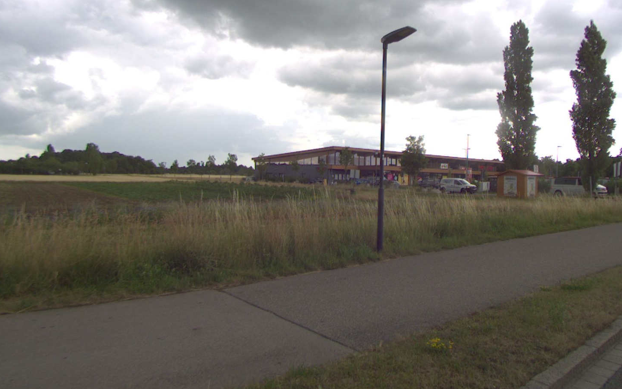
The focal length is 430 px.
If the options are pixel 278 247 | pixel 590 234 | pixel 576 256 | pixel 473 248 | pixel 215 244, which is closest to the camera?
pixel 215 244

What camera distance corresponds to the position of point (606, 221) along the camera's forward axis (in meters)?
14.9

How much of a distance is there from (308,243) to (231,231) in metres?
1.41

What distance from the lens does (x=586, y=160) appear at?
36.6 m

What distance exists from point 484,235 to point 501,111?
36.9m

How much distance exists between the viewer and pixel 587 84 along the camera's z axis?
36.2m

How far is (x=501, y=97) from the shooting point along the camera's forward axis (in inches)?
1695

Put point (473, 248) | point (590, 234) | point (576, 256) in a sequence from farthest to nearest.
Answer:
point (590, 234)
point (473, 248)
point (576, 256)

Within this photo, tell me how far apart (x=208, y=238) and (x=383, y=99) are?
4.04 metres

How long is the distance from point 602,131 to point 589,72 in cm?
530

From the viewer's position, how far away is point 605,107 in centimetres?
3571

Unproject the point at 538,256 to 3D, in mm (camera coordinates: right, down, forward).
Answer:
(4317, 1143, 7915)

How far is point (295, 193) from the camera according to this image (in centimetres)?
3757

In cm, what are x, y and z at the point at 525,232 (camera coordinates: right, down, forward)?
(580, 97, 1126)

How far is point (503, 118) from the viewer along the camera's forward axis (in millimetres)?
43703

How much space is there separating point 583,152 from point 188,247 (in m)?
40.4

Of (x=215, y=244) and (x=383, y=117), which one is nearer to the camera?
(x=215, y=244)

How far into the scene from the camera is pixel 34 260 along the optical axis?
18.2 feet

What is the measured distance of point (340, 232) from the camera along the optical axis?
26.8ft

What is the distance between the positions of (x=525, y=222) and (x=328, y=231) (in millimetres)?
7691

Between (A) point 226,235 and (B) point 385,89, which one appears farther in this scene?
(B) point 385,89

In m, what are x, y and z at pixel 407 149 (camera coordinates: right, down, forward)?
(12.46, -5.53, 54.12)

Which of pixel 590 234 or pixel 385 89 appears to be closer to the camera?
pixel 385 89
